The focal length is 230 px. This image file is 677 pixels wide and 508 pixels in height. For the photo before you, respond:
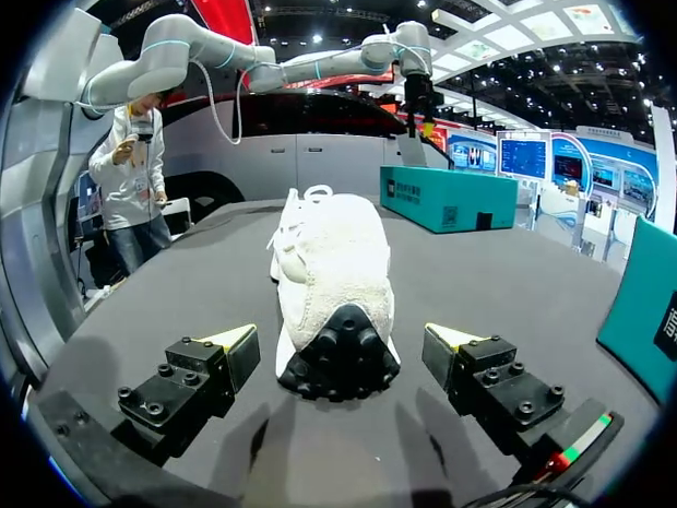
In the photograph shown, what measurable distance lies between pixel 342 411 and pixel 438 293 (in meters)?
0.187

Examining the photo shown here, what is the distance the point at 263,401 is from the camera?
13.2cm

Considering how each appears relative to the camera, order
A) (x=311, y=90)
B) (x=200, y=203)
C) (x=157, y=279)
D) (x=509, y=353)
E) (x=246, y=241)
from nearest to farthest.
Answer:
(x=509, y=353)
(x=157, y=279)
(x=246, y=241)
(x=311, y=90)
(x=200, y=203)

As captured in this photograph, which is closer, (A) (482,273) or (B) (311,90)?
(A) (482,273)

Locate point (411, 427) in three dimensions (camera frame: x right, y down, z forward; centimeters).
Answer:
(4.5, 11.0, 11.1)

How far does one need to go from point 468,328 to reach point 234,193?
8.945 feet

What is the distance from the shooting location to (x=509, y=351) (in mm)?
62

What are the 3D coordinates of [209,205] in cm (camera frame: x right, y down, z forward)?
(-153.7, -55.8, 240.2)

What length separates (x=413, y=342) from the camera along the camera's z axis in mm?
187

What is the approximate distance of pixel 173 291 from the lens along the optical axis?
0.261 metres

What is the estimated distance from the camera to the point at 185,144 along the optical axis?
2087 millimetres

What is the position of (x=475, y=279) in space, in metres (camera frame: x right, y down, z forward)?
(0.193, 0.037, 0.285)

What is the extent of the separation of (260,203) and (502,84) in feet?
22.247

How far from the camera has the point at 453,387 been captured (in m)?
0.073

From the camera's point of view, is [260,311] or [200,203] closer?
[260,311]

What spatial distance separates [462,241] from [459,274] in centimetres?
16.2

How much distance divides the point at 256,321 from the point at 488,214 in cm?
56.0

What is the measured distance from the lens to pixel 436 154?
2.698 metres

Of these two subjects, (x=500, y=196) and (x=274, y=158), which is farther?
(x=274, y=158)

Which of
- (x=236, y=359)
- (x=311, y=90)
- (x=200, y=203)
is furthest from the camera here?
(x=200, y=203)

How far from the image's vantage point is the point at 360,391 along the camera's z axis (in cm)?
13.4

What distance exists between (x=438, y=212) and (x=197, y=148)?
2.765 m

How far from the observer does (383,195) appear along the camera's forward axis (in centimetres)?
75.0
